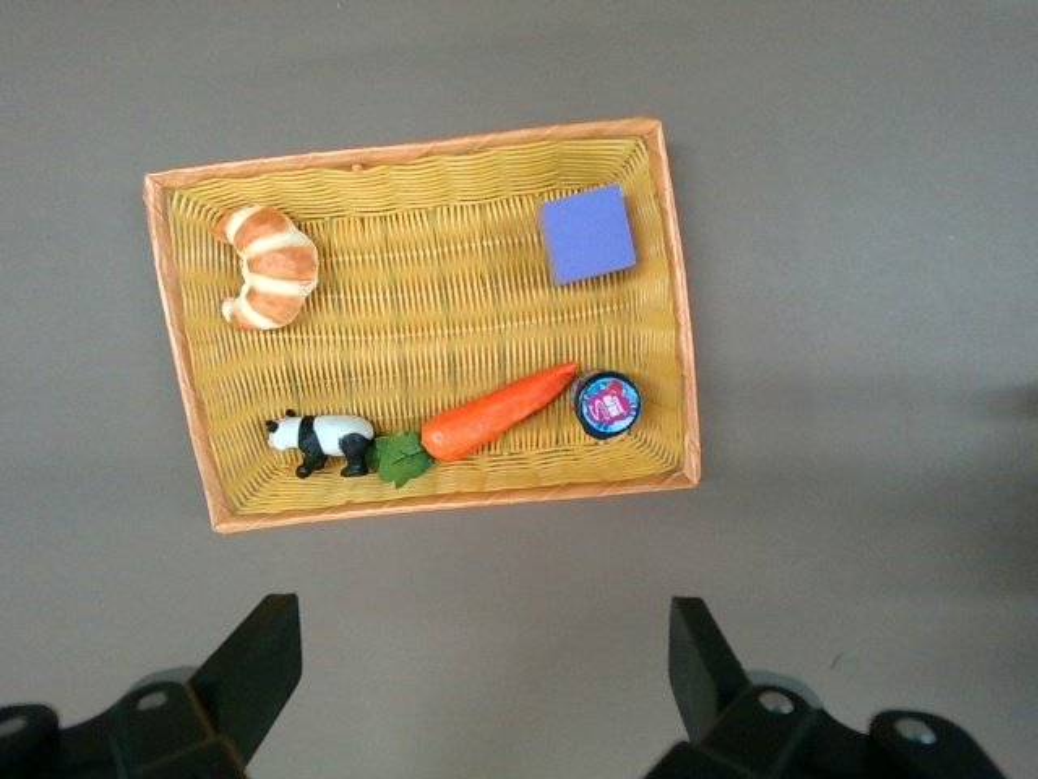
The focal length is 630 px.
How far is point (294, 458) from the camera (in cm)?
54.4
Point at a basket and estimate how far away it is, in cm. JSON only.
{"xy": [433, 307], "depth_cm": 53.8}
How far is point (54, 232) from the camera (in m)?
0.536
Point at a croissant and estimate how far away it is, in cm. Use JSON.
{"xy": [279, 255], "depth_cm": 48.7}
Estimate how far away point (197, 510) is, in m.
0.561
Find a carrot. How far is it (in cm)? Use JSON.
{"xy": [474, 422], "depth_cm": 51.7}
